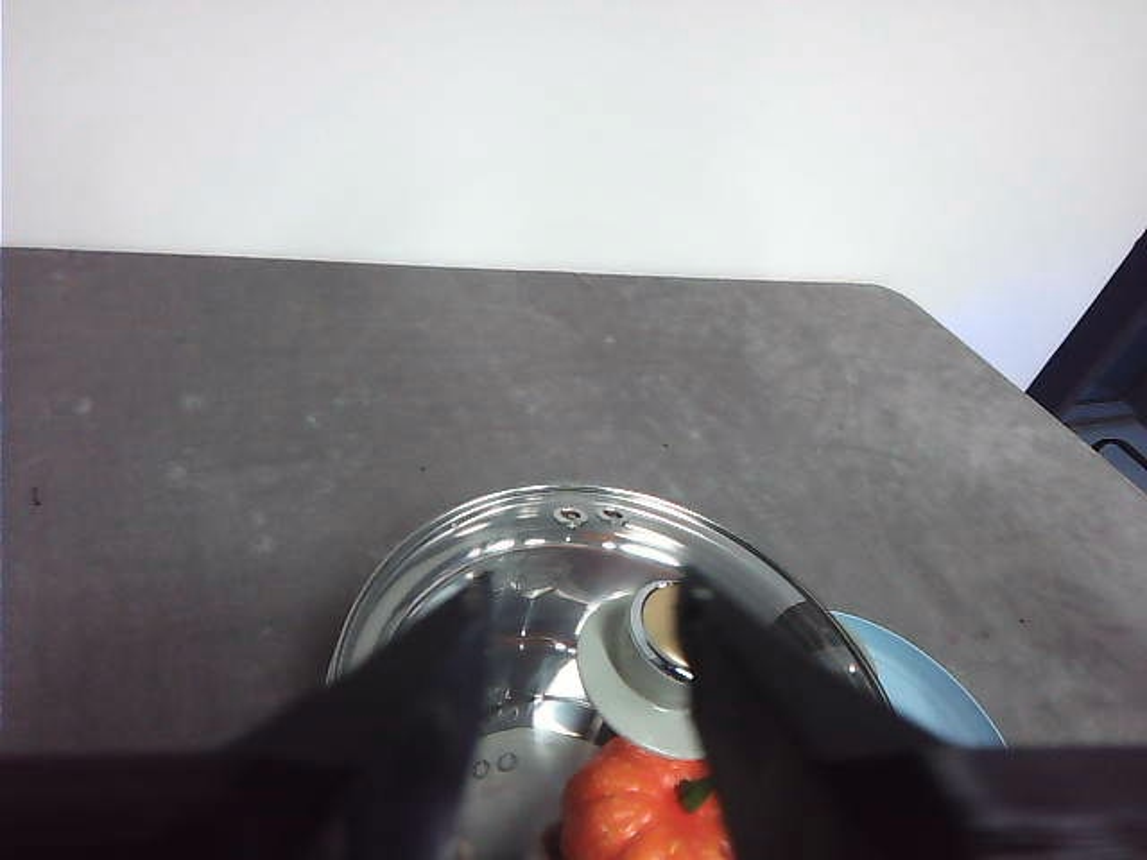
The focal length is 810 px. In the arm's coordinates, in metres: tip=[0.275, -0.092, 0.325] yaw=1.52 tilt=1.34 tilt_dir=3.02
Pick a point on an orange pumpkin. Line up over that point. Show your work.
Orange pumpkin: at (635, 805)
Going straight down, the gripper lands: below the image
Gap right in the image ≈ 0.078 m
Gap up in the image ≈ 0.092 m
Image right, in the arm's axes = (cos(yaw), sin(yaw)) = (cos(1.52), sin(1.52)) = (0.051, 0.999)
Image up, in the arm's axes = (-sin(yaw), cos(yaw)) = (-0.999, 0.051)
Move = gap right · image right + gap up · image up = 0.078 · (0.051, 0.999) + 0.092 · (-0.999, 0.051) = (-0.088, 0.083) m
New position = tip + move = (0.275, -0.092) + (-0.088, 0.083) = (0.187, -0.009) m
Distance to move = √((-0.088)² + 0.083²) = 0.121 m
Lined up already (within 0.02 m)? 0.121 ≥ 0.02, so no
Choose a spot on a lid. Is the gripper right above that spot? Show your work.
Lid: at (583, 563)
Going straight down, the gripper lands: below the image
Gap right in the image ≈ 0.052 m
Gap up in the image ≈ 0.204 m
Image right, in the arm's axes = (cos(yaw), sin(yaw)) = (cos(1.52), sin(1.52)) = (0.051, 0.999)
Image up, in the arm's axes = (-sin(yaw), cos(yaw)) = (-0.999, 0.051)
Move = gap right · image right + gap up · image up = 0.052 · (0.051, 0.999) + 0.204 · (-0.999, 0.051) = (-0.201, 0.062) m
New position = tip + move = (0.275, -0.092) + (-0.201, 0.062) = (0.074, -0.030) m
Distance to move = √((-0.201)² + 0.062²) = 0.210 m
Lined up (within 0.02 m)? 0.210 ≥ 0.02, so no
